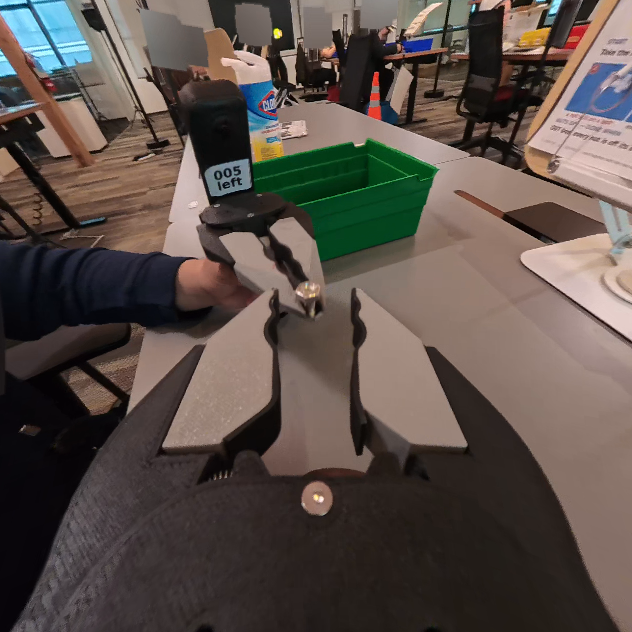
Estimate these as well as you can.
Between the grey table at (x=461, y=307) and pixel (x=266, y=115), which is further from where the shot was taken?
That would be pixel (x=266, y=115).

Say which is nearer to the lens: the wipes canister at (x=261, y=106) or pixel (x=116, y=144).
The wipes canister at (x=261, y=106) sits closer.

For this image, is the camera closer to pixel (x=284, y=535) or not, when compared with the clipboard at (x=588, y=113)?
Yes.

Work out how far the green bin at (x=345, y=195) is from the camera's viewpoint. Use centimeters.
Estimated at 33.9 cm.

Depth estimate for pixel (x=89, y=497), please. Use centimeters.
I'd say 5.3 cm.

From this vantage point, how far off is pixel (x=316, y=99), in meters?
I'd say 4.170 m.

